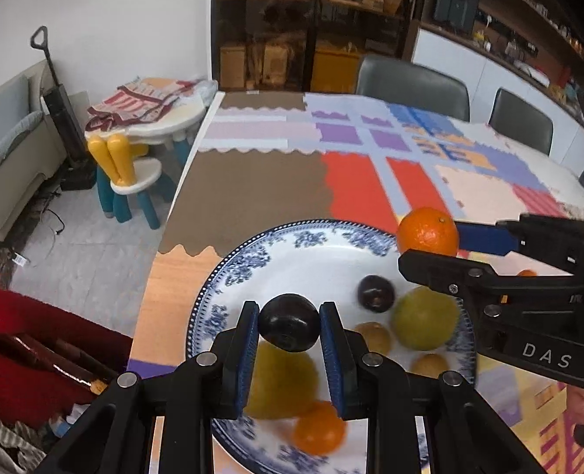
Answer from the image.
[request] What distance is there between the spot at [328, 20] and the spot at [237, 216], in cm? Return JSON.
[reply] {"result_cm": 122}
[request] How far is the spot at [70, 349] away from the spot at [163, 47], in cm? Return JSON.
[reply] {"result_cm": 149}
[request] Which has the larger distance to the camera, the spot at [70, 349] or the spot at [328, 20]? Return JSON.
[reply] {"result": "spot at [328, 20]"}
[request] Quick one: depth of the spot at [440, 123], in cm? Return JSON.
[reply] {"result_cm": 51}
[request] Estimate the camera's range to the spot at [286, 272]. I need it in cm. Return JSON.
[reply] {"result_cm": 21}
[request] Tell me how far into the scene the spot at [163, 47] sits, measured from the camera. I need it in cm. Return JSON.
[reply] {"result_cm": 105}
